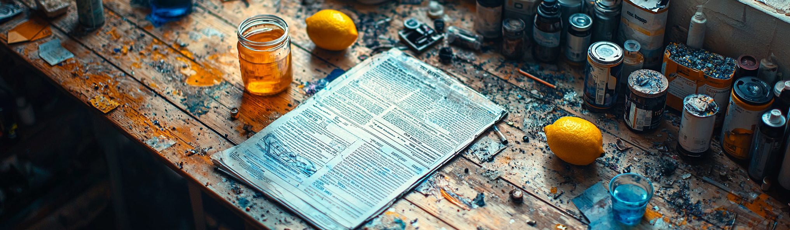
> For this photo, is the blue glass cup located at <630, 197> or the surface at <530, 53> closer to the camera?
It looks like the blue glass cup located at <630, 197> is nearer.
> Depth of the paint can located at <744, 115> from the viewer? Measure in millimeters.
About 886 mm.
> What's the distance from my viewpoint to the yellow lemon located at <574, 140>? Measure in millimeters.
I'd say 902 mm.
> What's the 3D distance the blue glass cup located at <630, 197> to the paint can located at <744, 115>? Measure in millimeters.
My estimate is 185 mm.
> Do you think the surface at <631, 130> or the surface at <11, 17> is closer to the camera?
It looks like the surface at <631, 130> is nearer.
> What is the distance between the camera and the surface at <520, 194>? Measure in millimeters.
About 897 mm.
